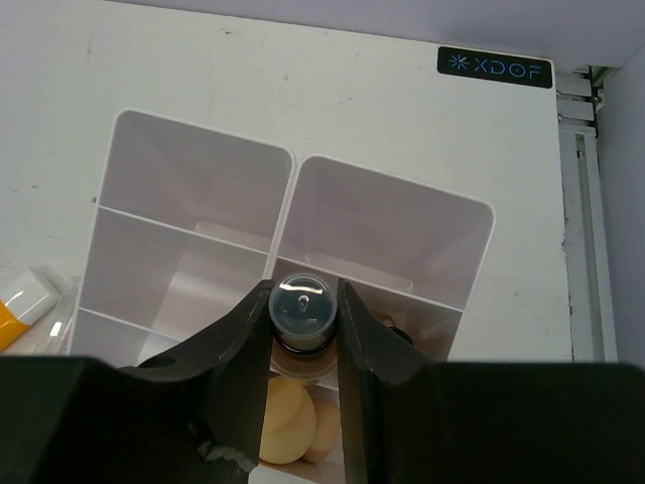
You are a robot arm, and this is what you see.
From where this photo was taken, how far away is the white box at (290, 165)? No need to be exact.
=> 195mm
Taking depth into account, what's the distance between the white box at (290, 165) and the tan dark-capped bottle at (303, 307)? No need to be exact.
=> 96mm
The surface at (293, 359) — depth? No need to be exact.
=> 131mm
